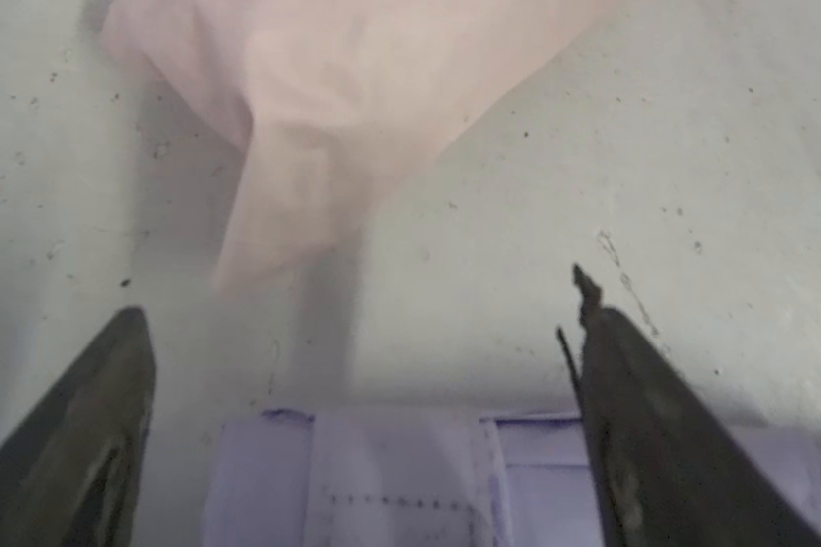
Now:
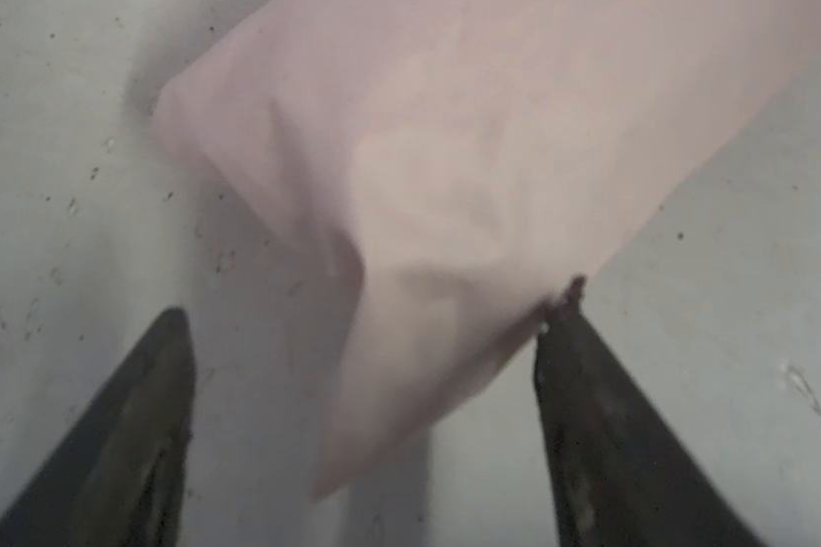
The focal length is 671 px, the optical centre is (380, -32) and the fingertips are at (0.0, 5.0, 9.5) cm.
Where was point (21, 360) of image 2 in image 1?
out of view
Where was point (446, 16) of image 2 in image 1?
out of view
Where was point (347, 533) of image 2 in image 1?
[287, 353]
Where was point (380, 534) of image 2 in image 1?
[311, 353]
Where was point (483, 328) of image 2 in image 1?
[347, 174]
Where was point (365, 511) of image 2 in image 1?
[300, 337]
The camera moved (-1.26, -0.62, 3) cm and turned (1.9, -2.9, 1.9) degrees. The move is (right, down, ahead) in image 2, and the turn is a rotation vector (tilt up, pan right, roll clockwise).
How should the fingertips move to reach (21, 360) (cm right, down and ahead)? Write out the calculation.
In image 1: out of view, so can't triangulate
Depth by eye ≈ 12.7 cm
Right of the camera ≈ -6.8 cm
Down from the camera ≈ 7.0 cm
Offset = (right, down, depth) − fingertips = (-6.8, 7.0, 12.7) − (0.0, 5.0, 9.5) = (-6.8, 2.0, 3.2) cm
Would the fingertips close on that exact spot? no
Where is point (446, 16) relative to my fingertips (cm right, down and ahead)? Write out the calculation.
In image 1: out of view, so can't triangulate
Depth by eye ≈ 9.9 cm
Right of the camera = (x − centre x) × depth ÷ focal length = (446 − 380) × 9.9 ÷ 671 = 1.0 cm
Down from the camera = (y − centre y) × depth ÷ focal length = (16 − (-32)) × 9.9 ÷ 671 = 0.7 cm
Offset = (right, down, depth) − fingertips = (1.0, 0.7, 9.9) − (0.0, 5.0, 9.5) = (1.0, -4.3, 0.4) cm
Would the fingertips close on that exact spot? no
